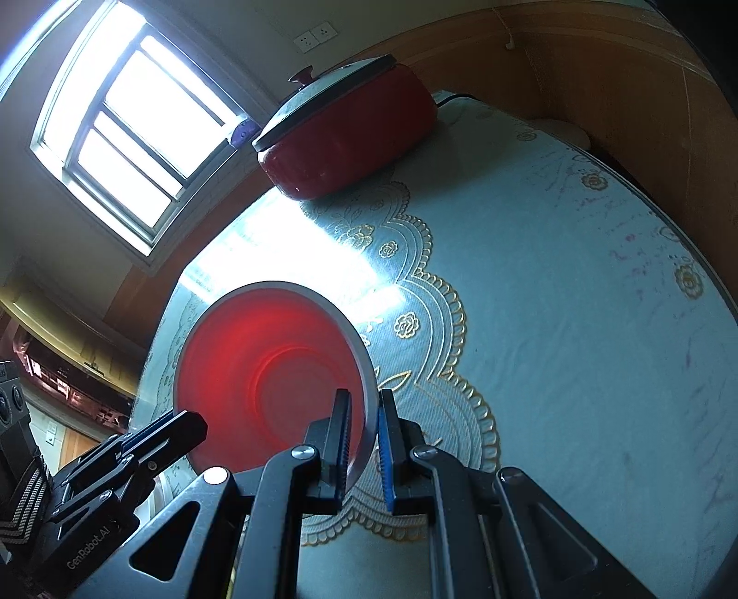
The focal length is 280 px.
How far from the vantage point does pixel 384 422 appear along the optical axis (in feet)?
0.30

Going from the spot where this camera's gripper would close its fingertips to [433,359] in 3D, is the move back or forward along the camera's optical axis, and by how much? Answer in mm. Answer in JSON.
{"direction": "forward", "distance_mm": 49}

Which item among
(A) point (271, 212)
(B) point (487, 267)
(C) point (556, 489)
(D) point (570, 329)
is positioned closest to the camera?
(C) point (556, 489)

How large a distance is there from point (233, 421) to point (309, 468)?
0.10 m

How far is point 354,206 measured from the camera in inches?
13.70

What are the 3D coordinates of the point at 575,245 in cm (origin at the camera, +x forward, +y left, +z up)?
(15.3, -14.8, 5.3)

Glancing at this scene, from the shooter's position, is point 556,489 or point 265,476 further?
point 556,489

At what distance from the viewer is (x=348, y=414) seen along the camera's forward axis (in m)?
0.10

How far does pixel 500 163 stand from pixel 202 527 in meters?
0.34

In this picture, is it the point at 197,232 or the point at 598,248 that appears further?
the point at 197,232

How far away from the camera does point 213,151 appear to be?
1.10 m

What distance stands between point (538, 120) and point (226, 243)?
4.709ft

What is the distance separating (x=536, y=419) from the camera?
0.401 feet

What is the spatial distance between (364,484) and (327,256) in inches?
9.48

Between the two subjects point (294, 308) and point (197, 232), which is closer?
point (294, 308)

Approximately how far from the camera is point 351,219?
33.4cm

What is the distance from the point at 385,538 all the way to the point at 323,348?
4.73 inches

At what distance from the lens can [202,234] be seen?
1380 millimetres

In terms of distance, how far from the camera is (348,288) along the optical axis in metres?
0.27

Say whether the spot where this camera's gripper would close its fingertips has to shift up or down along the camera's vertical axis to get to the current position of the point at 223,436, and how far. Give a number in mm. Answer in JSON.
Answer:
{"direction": "down", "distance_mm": 31}

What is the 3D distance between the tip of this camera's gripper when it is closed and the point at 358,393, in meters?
0.01

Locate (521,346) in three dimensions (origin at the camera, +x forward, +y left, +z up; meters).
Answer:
(0.148, -0.093, -0.015)

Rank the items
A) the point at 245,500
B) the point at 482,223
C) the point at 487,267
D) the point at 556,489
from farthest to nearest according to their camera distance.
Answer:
1. the point at 482,223
2. the point at 487,267
3. the point at 556,489
4. the point at 245,500

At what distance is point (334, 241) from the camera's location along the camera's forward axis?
327mm

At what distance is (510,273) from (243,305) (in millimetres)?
170

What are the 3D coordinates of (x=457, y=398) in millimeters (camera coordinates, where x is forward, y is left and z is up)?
(156, -55, -45)

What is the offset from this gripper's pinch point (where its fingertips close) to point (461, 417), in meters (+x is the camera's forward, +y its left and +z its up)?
(0.018, -0.055, -0.018)
